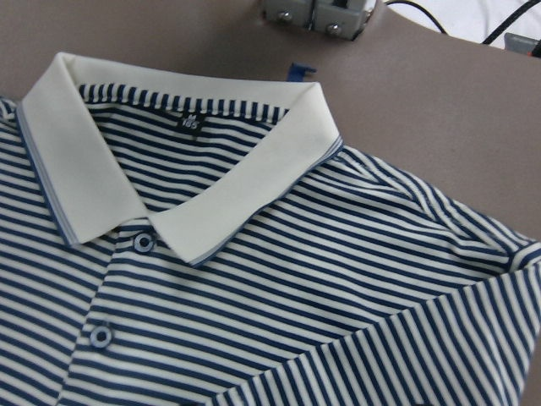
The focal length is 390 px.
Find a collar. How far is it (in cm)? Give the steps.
Pixel: (90, 194)
Edges: (27, 146), (297, 179)
Apparent span = √((297 - 27)² + (179 - 146)²) = 272 px
True span ≈ 15.7 cm
Distance from the camera = focal length · true span / apparent span = 390 · 15.7 / 272 = 22.5 cm
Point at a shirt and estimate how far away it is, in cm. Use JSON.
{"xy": [204, 251], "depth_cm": 19.6}
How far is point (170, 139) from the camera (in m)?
0.237
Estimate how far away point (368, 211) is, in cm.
22.3
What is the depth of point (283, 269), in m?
0.212
